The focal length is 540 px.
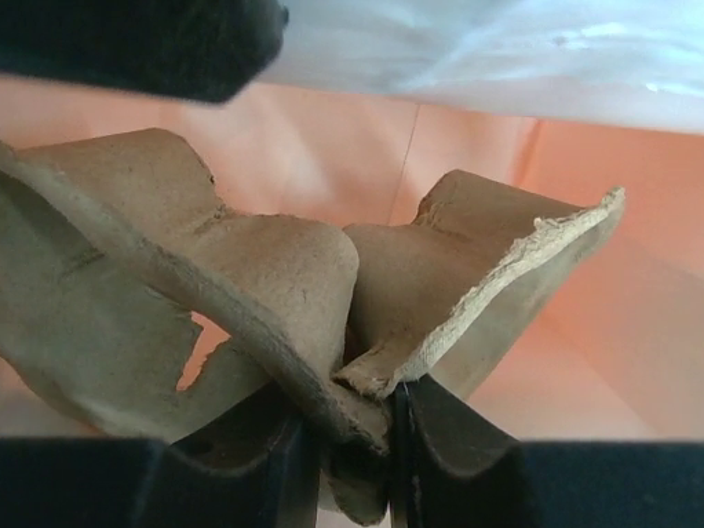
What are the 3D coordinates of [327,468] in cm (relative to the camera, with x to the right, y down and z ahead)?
(-0.5, 4.1, 10.7)

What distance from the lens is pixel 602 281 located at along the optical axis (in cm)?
25.3

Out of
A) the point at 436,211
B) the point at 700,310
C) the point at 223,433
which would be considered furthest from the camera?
the point at 700,310

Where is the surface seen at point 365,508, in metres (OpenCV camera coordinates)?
(0.003, 0.051, 0.112)

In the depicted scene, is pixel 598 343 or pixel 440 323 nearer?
pixel 440 323

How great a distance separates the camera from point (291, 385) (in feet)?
0.323

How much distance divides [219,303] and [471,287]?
0.051 m

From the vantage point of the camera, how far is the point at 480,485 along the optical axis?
43mm

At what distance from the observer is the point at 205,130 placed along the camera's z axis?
0.258 metres

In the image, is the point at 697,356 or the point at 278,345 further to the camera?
the point at 697,356

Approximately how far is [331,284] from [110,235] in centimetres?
4.5

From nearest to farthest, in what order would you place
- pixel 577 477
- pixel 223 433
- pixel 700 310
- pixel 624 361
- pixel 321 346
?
pixel 577 477
pixel 223 433
pixel 321 346
pixel 700 310
pixel 624 361

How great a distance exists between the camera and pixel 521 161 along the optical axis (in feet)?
0.989

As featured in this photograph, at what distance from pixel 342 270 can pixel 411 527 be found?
0.060 meters

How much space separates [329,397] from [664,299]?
0.622ft

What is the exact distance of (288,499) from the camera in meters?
0.074

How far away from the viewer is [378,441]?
0.323 ft

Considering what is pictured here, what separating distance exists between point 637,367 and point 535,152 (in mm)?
125

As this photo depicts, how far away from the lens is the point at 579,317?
259 mm

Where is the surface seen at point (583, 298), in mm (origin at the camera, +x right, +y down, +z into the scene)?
(112, 17, 260)

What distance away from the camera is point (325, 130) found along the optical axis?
0.899 ft

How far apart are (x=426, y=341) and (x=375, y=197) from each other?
0.191 meters

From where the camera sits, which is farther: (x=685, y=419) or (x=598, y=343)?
(x=598, y=343)
